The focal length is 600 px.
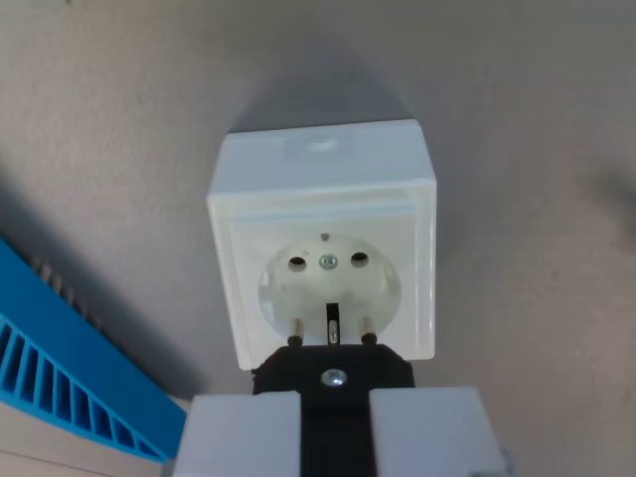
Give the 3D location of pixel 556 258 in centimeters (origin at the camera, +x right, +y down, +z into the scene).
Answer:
(8.6, 0.6, 22.2)

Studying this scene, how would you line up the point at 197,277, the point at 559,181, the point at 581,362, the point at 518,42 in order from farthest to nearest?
the point at 581,362
the point at 197,277
the point at 559,181
the point at 518,42

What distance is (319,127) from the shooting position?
195 mm

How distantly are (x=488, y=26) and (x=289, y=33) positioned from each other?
0.059 metres

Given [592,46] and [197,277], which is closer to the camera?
[592,46]

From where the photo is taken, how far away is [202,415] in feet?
0.350

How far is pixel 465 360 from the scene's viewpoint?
0.246 m

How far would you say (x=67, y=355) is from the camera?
0.686 feet

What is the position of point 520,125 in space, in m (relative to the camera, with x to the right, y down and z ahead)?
(0.065, -0.038, 0.196)

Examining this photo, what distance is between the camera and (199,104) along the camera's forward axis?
0.193 metres

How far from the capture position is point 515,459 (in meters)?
0.276

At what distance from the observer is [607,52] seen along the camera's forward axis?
0.606 ft

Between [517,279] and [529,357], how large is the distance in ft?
0.129

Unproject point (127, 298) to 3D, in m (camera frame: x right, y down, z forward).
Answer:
(-0.074, 0.021, 0.231)

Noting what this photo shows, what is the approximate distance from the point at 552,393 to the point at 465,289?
0.068 m

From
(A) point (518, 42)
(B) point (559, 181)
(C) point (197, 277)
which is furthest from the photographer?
(C) point (197, 277)

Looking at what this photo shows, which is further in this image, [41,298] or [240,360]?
[41,298]

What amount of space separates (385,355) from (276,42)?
0.106 meters

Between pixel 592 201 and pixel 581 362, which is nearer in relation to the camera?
pixel 592 201

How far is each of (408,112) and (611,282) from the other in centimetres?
10.4

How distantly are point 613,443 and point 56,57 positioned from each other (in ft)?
0.890

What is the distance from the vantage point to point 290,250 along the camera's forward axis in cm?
18.0

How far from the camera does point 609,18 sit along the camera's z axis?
0.591ft
